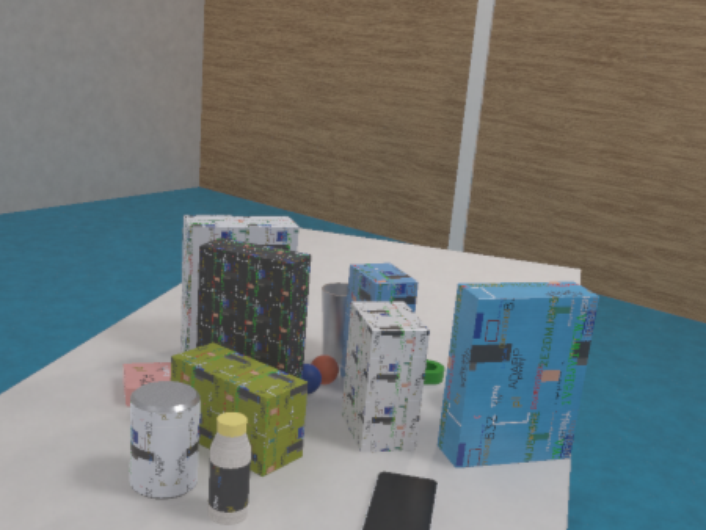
Looking at this photo, would you say the can at (163, 439) is nearer to the camera than pixel (356, 273)? Yes or no?
yes
Estimate the distance between the camera and the box at (248, 395). Give it in millimeters. Digits only.
980
what is distance of pixel (232, 494) to the camera
Give it in millimeters. Digits only.
884
Need to know if pixel (607, 410) is further from the camera than pixel (206, 341). Yes or no?
yes
